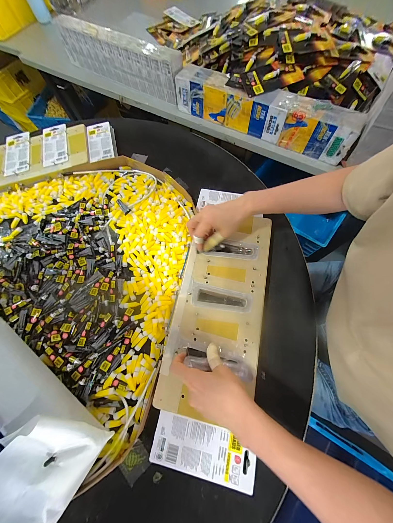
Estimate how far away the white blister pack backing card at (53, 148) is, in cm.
56.7
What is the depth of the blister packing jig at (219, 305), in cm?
37.4
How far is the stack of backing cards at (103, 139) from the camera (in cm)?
58.6
